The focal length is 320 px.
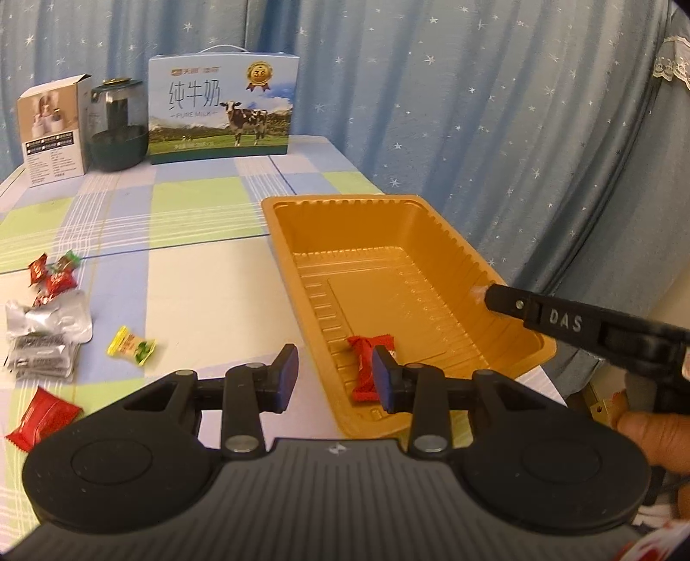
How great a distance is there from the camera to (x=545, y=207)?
889mm

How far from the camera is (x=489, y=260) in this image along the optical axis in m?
1.086

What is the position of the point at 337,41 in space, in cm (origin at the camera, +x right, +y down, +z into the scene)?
(0.0, -55.9, 63.3)

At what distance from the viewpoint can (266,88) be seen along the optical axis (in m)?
0.509

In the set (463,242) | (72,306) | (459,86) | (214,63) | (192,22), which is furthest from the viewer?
(459,86)

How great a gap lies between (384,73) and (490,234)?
65.7cm

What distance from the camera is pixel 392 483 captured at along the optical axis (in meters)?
0.049

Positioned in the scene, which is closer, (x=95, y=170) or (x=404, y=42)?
(x=95, y=170)

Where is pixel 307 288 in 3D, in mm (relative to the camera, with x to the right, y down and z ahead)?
(-32, 15, 341)

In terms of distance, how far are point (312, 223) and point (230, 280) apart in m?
0.114

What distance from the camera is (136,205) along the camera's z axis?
0.399m

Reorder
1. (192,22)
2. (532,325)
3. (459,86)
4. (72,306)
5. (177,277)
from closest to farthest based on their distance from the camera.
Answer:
1. (532,325)
2. (72,306)
3. (177,277)
4. (192,22)
5. (459,86)

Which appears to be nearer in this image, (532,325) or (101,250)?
(532,325)

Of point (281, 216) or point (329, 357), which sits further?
point (281, 216)

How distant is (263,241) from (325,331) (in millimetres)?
152

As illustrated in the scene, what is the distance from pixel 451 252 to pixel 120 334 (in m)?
0.356

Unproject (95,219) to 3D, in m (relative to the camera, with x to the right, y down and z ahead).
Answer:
(-0.339, -0.075, 0.355)

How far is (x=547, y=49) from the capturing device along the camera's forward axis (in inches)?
24.55

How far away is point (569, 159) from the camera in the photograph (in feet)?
2.536

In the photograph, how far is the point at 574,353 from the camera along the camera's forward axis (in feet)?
3.120

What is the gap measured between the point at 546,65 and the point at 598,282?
2.341ft

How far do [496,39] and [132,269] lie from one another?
981mm

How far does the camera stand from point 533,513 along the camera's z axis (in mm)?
35
